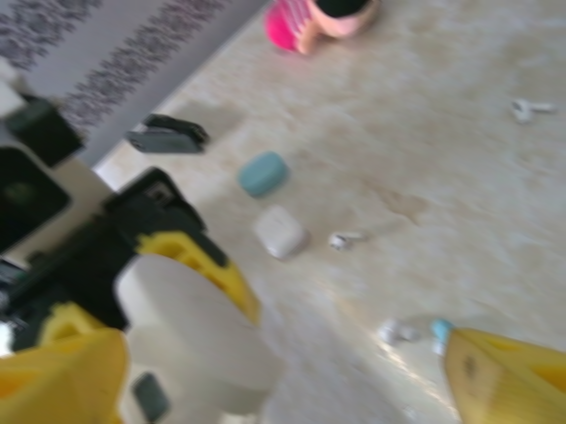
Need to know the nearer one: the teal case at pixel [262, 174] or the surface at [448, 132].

The surface at [448, 132].

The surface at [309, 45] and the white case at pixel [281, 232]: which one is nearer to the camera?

The white case at pixel [281, 232].

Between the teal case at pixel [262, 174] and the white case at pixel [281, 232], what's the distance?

0.087 metres.

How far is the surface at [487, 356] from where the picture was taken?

0.075 metres.

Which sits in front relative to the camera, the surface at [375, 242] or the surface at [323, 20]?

The surface at [375, 242].

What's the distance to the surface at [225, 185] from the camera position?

0.468 metres.

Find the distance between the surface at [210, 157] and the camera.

0.513 metres.

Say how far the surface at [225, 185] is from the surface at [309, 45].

0.246 metres.

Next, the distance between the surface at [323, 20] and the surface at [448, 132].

0.254 metres.

